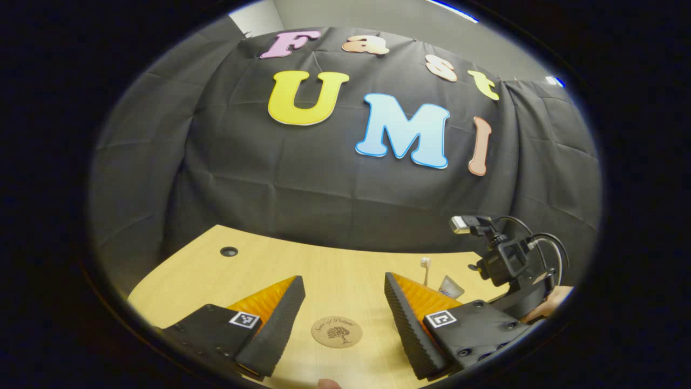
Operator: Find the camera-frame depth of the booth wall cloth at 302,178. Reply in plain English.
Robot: About 67.4 centimetres from the camera.
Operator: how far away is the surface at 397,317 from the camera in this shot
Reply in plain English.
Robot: About 8.5 centimetres.
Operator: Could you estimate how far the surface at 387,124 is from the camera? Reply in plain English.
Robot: Its depth is about 65.9 centimetres.
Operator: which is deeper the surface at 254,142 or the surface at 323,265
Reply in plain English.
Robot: That's the surface at 254,142.
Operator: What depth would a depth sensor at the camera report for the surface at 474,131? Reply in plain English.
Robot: Around 63.9 centimetres.
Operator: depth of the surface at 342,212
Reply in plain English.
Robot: I'd say 69.9 centimetres.
